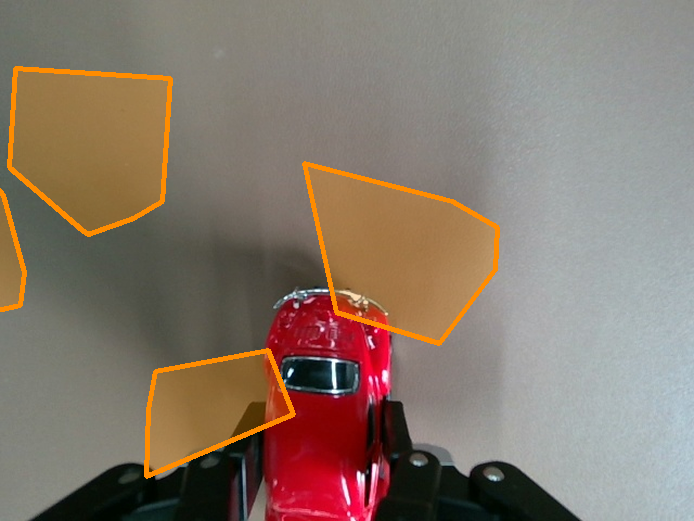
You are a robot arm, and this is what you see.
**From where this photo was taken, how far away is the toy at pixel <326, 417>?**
Roughly 13.1 centimetres

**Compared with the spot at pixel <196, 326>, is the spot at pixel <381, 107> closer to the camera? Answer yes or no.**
Yes

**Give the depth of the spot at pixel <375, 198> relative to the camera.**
Roughly 14.7 centimetres

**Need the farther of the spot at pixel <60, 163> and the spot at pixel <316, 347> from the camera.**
The spot at pixel <60, 163>

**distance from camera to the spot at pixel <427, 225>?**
Roughly 14.6 centimetres

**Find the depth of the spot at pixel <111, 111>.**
Roughly 15.6 centimetres

